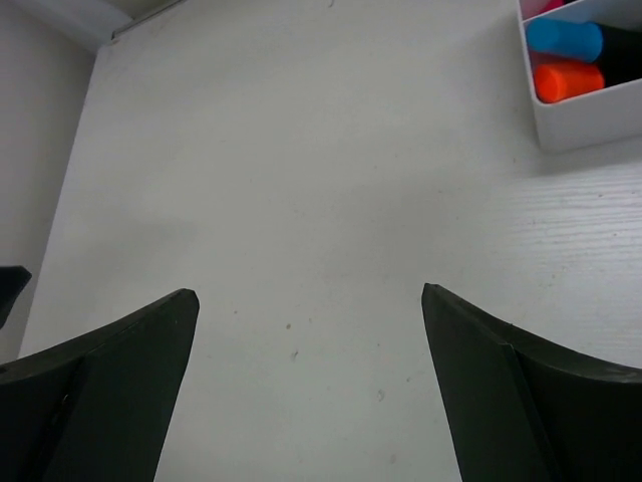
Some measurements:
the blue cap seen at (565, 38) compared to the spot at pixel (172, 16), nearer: blue cap seen at (565, 38)
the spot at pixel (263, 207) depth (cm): 43.2
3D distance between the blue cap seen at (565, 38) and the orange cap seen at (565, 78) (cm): 2.1
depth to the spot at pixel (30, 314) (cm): 64.3
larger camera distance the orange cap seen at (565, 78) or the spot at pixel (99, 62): spot at pixel (99, 62)
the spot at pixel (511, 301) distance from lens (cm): 28.5
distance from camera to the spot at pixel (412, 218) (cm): 34.0
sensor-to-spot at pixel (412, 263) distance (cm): 33.0
